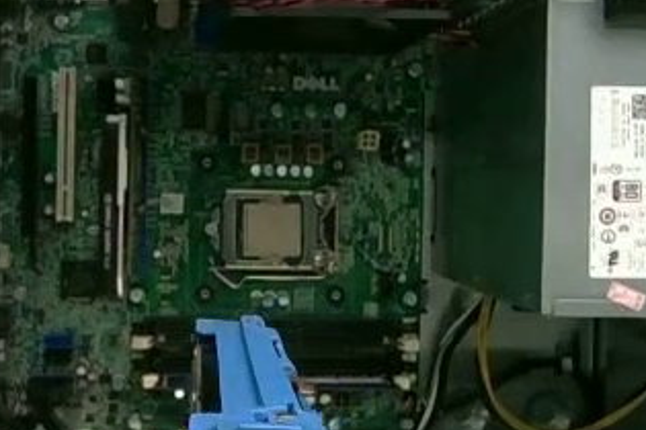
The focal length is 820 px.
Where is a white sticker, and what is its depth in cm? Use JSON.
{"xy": [642, 127], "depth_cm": 32.6}
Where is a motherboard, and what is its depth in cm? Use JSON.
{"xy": [181, 179], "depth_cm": 46.2}
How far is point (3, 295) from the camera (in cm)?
45.8
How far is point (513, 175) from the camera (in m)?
0.358
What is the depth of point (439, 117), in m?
0.470
